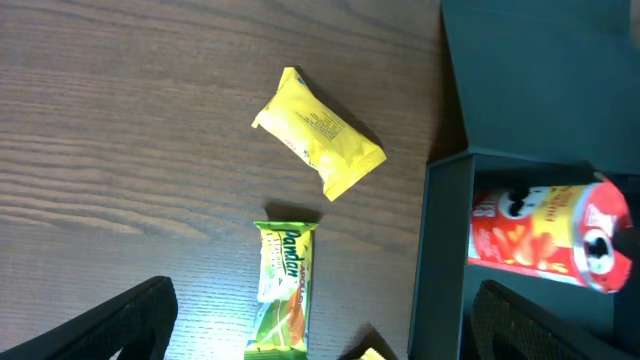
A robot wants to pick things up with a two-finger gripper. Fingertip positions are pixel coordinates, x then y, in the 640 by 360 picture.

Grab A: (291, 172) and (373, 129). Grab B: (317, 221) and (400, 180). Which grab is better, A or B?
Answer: A

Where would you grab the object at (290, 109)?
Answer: [[286, 161], [338, 108]]

